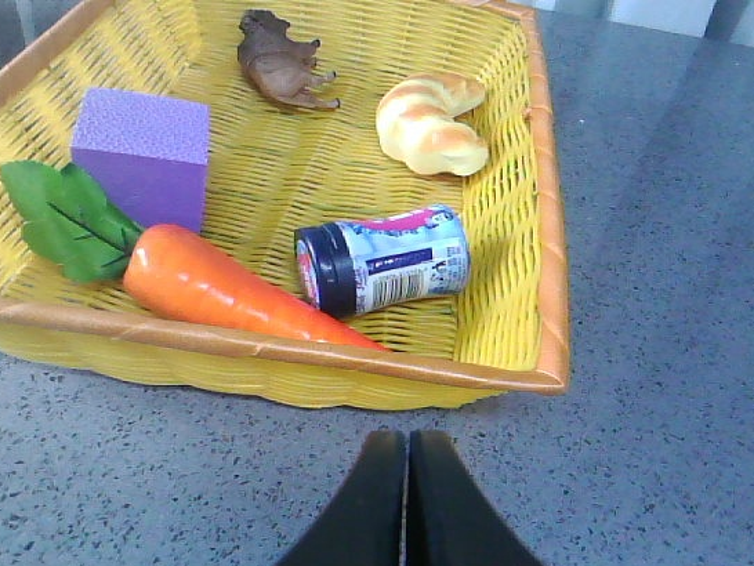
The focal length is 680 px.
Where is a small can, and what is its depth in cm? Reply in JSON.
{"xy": [377, 262], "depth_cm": 32.4}
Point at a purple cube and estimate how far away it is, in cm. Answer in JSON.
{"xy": [141, 144], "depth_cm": 32.8}
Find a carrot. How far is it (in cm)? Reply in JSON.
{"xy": [181, 276], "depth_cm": 30.8}
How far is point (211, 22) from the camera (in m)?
0.521
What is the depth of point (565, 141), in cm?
52.2
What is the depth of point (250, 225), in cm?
39.9
